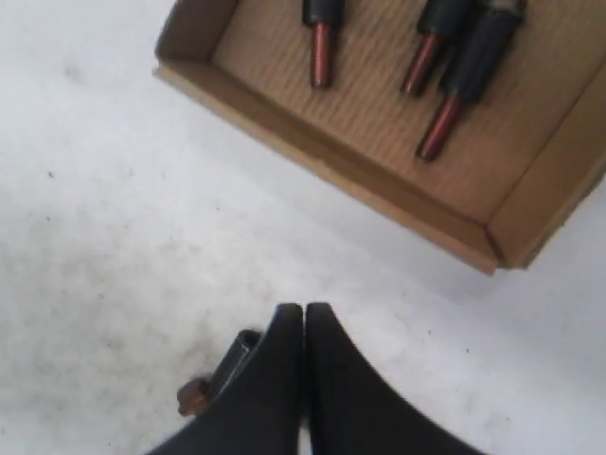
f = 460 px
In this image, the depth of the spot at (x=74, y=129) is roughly 230 millimetres.
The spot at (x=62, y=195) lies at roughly 236 millimetres from the camera.
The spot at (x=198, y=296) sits 234 millimetres from the camera.
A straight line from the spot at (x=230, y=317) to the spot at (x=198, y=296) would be 19 millimetres long.
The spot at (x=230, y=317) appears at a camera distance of 233 millimetres.
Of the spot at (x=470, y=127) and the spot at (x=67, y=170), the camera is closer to the spot at (x=470, y=127).
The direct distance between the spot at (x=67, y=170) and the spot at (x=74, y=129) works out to 21 millimetres.
